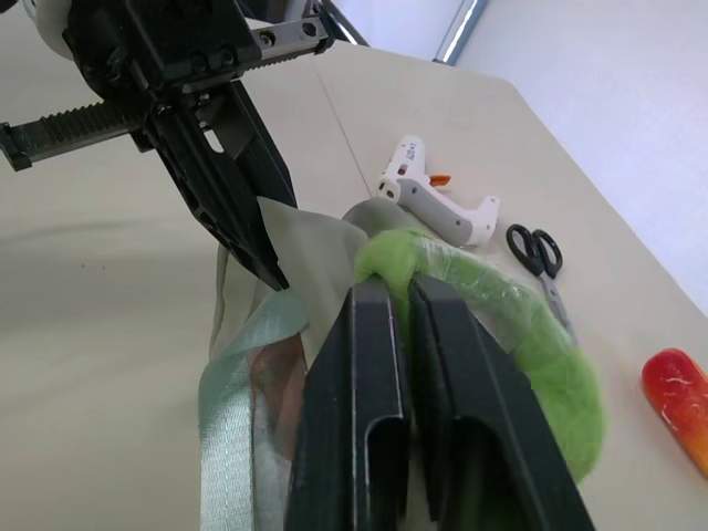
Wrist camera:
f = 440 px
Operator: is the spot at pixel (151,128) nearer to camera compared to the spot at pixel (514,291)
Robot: no
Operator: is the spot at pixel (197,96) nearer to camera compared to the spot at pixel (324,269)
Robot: no
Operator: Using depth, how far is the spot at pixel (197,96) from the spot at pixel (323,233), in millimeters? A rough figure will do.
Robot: about 63 mm
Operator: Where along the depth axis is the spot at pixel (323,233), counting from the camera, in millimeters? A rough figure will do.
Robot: about 122 mm
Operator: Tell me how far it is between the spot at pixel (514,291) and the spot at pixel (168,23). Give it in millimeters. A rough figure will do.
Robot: about 117 mm
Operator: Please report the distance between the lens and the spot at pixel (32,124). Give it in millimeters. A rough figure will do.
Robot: about 131 mm
